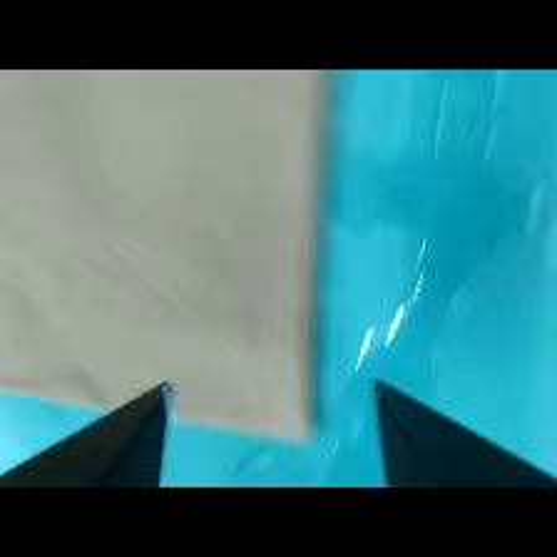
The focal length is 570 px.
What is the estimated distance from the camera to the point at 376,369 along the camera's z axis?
264 millimetres

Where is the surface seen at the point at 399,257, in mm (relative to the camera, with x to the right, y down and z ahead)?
(66, -22, 240)

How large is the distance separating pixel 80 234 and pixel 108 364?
0.07 meters

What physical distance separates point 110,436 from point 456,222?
0.17 meters

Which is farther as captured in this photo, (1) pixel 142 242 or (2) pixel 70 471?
(1) pixel 142 242

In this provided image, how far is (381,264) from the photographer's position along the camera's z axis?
243 mm

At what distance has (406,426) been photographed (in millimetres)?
134

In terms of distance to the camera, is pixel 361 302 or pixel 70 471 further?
pixel 361 302

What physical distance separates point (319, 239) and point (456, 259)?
0.186 feet

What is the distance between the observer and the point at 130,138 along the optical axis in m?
0.25

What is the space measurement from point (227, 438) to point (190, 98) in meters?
0.17

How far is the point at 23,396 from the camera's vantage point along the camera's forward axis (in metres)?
0.33

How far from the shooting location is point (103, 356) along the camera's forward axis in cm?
30.1

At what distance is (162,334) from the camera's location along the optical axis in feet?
0.94

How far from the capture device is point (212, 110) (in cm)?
23.6

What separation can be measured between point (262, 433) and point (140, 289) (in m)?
0.10

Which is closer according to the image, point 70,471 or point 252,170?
point 70,471

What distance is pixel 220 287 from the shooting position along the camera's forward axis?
267mm

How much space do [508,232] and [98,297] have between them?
0.19m

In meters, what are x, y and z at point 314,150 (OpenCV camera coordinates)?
(0.030, -0.065, 0.232)

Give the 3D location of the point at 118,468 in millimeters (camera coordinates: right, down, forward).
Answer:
(-27, 35, 125)
